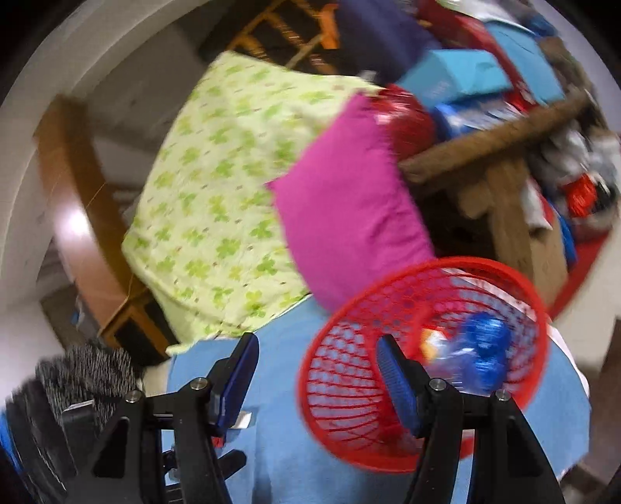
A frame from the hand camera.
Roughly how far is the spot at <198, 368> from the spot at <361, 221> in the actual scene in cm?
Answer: 74.1
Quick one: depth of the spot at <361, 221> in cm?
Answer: 32.2
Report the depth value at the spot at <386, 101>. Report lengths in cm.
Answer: 34.4
